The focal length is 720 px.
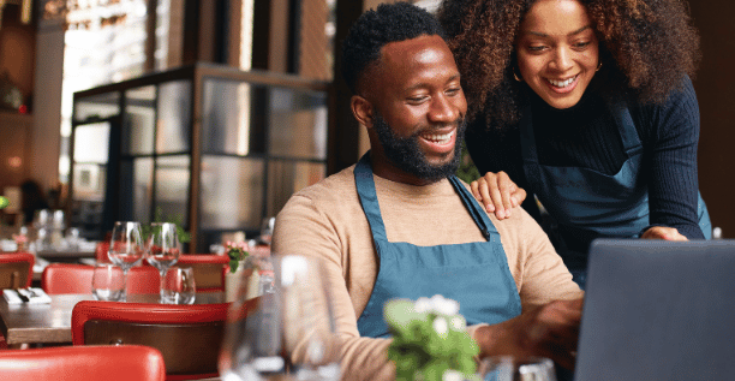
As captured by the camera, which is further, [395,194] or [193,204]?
[193,204]

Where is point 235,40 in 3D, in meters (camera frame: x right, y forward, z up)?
(-1.41, 7.70, 1.61)

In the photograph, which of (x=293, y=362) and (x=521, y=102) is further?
(x=521, y=102)

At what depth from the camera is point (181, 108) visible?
6.03m

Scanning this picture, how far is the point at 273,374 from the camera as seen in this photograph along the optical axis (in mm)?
597

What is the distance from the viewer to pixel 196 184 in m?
5.73

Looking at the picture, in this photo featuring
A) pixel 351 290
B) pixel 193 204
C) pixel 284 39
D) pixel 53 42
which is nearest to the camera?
pixel 351 290

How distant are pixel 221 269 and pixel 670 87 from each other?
2.07 metres

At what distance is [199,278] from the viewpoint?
3.10 metres

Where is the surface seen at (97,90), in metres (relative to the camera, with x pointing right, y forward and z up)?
(-2.58, 6.91, 0.96)

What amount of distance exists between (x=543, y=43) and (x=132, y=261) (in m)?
1.38

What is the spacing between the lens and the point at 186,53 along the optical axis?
25.9 feet

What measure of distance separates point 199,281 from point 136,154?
382 cm

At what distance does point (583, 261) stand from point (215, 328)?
0.87 meters

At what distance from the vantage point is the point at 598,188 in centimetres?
169

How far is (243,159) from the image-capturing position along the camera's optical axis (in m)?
6.07

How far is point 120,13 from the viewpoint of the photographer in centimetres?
930

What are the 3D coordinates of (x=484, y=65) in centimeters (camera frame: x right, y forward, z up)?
(27, 164, 29)

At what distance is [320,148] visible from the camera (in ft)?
20.8

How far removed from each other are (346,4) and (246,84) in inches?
45.6

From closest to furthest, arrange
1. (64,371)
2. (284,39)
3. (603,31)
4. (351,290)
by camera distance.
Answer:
1. (64,371)
2. (351,290)
3. (603,31)
4. (284,39)

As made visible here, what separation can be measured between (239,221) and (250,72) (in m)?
1.26
